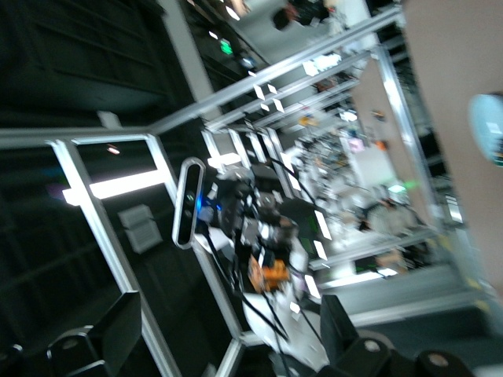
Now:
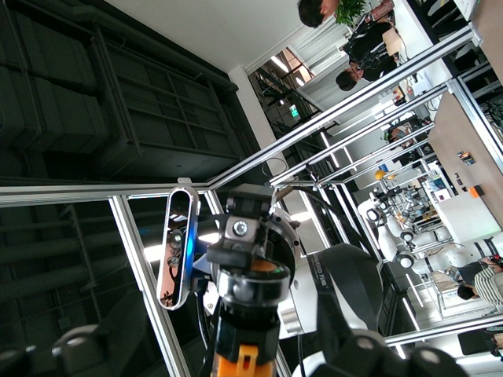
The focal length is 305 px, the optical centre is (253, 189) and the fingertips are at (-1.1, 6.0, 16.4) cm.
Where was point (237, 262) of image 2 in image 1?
[274, 220]
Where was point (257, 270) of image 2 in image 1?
[283, 223]
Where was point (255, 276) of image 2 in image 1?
[282, 226]
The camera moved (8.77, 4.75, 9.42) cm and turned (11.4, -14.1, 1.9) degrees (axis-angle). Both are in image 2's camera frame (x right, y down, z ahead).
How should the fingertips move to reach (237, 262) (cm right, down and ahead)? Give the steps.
In image 1: (274, 220)
Lens distortion: small
With the camera's turn undone = (274, 220) rotated by (-11.4, 14.1, -1.9) degrees = (357, 285)
Parallax in x = 357 - 237 = 120 px
Pixels from centre = 357 - 253 = 104 px
Depth = (focal length * move right - pixels from centre * move ahead) / parallax = (305 * 8.77 - 104 * 9.42) / 120 = (2674.85 - 979.68) / 120 = 1695.17 / 120 = 14.1 cm
Right of the camera = (x - centre x) * depth / focal length = (237 - 253) * 14.1 / 305 = -0.7 cm
Down from the camera = (y - centre y) * depth / focal length = (262 - 189) * 14.1 / 305 = 3.4 cm
From the fingertips = (right, down, depth) - fingertips = (-0.7, 3.4, 14.1) - (-1.1, 6.0, 16.4) = (0.4, -2.6, -2.3) cm
If I closed now, would that point be between the fingertips? no
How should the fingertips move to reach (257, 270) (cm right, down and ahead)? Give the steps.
In image 1: (283, 223)
Lens distortion: small
With the camera's turn undone = (283, 223) rotated by (-11.4, 14.1, -1.9) degrees = (368, 289)
Parallax in x = 368 - 257 = 111 px
Pixels from centre = 368 - 253 = 115 px
Depth = (focal length * move right - pixels from centre * move ahead) / parallax = (305 * 8.77 - 115 * 9.42) / 111 = (2674.85 - 1083.3) / 111 = 1591.55 / 111 = 14.3 cm
Right of the camera = (x - centre x) * depth / focal length = (257 - 253) * 14.3 / 305 = 0.2 cm
Down from the camera = (y - centre y) * depth / focal length = (270 - 189) * 14.3 / 305 = 3.8 cm
From the fingertips = (right, down, depth) - fingertips = (0.2, 3.8, 14.3) - (-1.1, 6.0, 16.4) = (1.3, -2.2, -2.1) cm
If I closed now, would that point be between the fingertips? no
